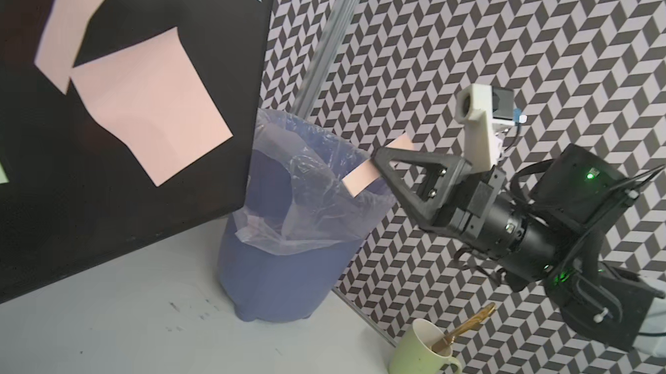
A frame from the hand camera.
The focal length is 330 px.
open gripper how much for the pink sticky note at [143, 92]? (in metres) 0.07 m
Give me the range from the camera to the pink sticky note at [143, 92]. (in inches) 9 in
